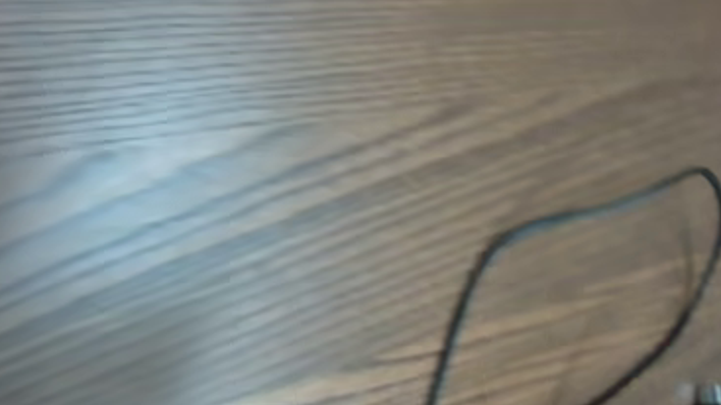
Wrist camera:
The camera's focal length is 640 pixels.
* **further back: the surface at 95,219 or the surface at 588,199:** surface at 588,199
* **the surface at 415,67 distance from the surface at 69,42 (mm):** 164
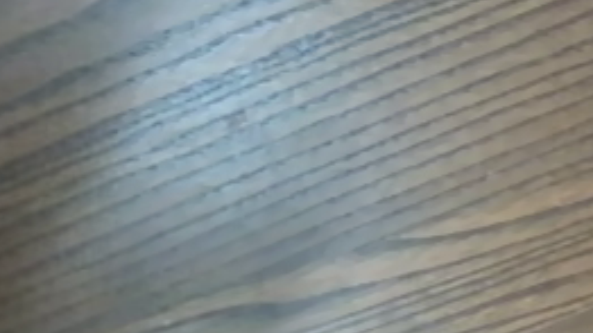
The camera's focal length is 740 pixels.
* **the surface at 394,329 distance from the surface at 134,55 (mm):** 138
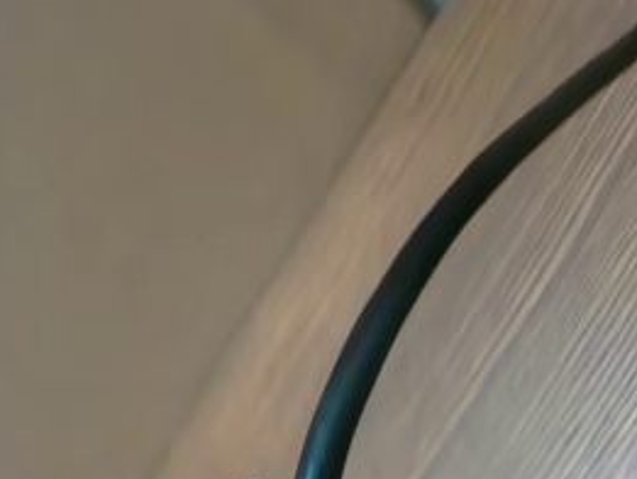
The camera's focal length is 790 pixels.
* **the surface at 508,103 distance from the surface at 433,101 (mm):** 53
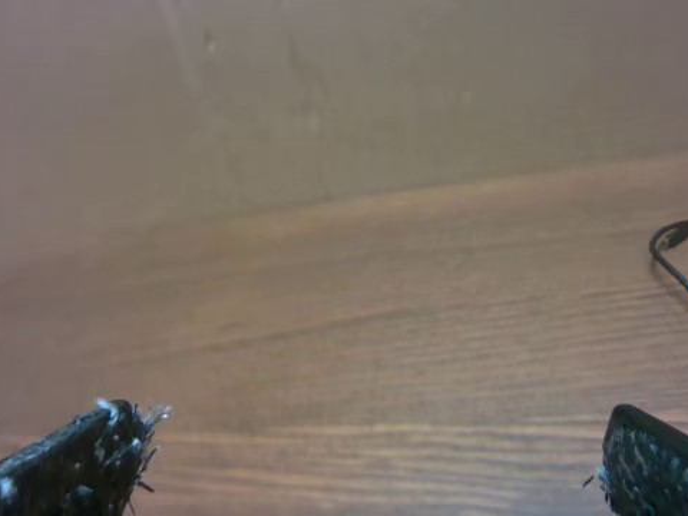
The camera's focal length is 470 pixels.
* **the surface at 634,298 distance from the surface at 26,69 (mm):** 760
